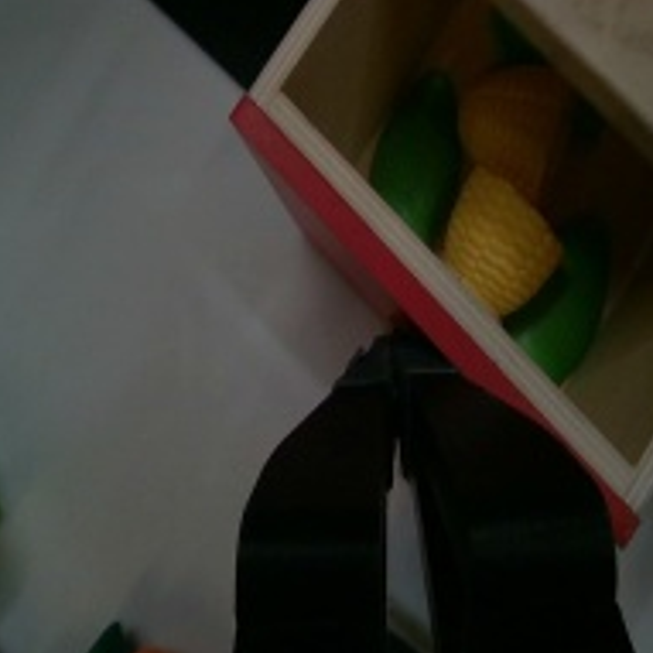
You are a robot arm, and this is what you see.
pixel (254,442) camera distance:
20.4 centimeters.
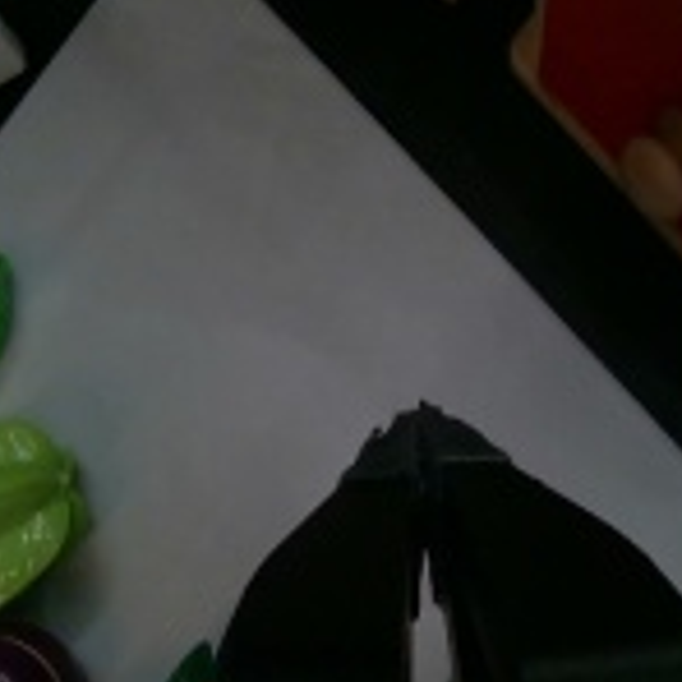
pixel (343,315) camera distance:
27.0 centimeters.
